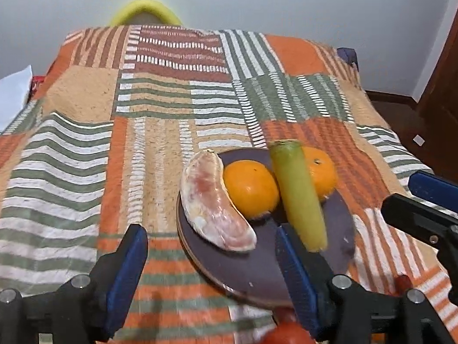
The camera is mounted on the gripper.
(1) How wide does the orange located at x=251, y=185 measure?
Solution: About 4.7 centimeters across.
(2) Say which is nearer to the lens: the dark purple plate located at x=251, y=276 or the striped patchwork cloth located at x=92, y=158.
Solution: The dark purple plate, by the look of it.
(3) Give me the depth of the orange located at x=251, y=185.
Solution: Approximately 24.5 centimeters.
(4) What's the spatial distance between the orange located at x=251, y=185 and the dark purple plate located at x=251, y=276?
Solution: It comes to 8.3 centimeters.
